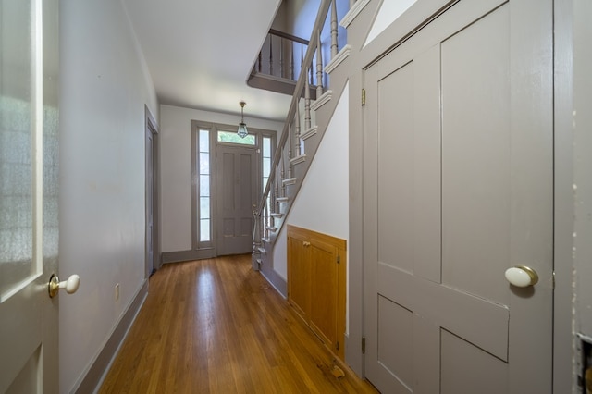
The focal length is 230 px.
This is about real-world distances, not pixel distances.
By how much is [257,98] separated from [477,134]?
3367mm

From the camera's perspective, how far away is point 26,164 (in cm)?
58

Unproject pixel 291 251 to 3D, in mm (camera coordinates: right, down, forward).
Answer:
(-42, 540, 2285)

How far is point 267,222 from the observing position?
10.5ft

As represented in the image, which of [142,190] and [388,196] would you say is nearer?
[388,196]

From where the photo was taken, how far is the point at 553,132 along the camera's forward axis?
0.65 m

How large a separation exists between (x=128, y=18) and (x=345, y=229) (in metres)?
2.58

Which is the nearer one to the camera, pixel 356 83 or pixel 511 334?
pixel 511 334

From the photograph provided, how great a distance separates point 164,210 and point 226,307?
7.60 feet

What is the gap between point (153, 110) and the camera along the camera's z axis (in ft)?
10.3

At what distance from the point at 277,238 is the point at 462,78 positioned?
7.48ft

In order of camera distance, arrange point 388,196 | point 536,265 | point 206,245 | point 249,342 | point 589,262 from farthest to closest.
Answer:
point 206,245, point 249,342, point 388,196, point 536,265, point 589,262

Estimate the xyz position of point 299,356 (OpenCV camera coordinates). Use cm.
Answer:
(2, 112, 162)

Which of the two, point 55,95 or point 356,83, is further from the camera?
point 356,83

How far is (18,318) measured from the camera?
20.8 inches

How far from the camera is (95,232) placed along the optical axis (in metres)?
1.37

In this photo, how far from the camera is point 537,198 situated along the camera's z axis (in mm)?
693

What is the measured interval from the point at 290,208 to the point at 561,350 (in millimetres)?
1888

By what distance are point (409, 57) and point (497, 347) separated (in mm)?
1231

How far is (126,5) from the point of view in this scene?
6.24ft

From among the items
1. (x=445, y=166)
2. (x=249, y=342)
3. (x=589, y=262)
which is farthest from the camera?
(x=249, y=342)

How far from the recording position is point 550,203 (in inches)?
26.4

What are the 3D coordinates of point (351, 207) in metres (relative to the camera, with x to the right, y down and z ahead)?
(0.35, 0.07, 1.45)
